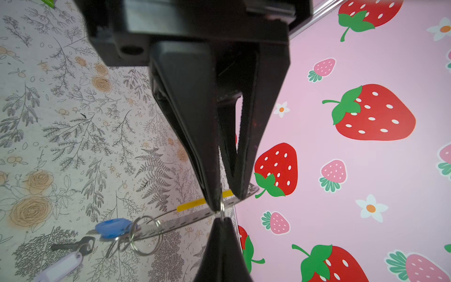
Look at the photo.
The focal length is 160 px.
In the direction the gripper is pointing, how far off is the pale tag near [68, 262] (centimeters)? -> 7.3cm
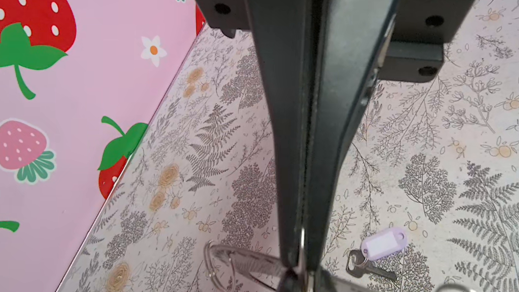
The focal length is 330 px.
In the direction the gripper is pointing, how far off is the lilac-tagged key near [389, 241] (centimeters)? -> 18.1cm
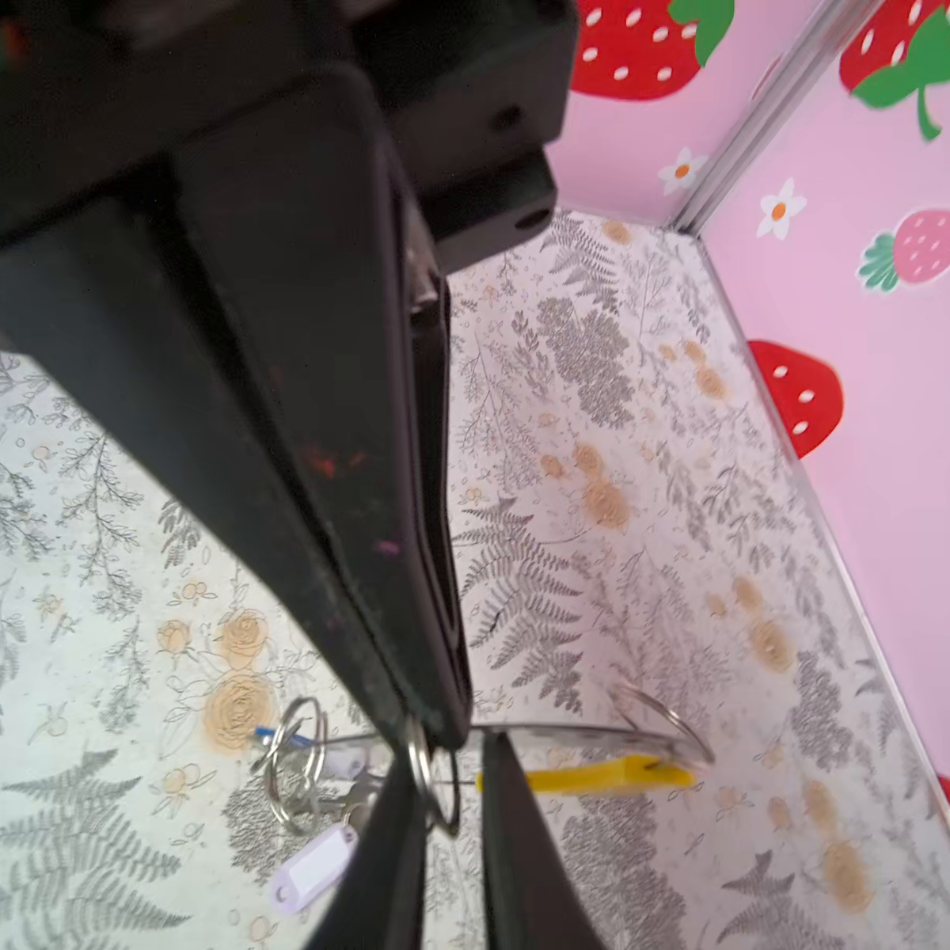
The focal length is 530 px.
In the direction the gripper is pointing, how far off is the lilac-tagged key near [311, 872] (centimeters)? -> 10.1cm
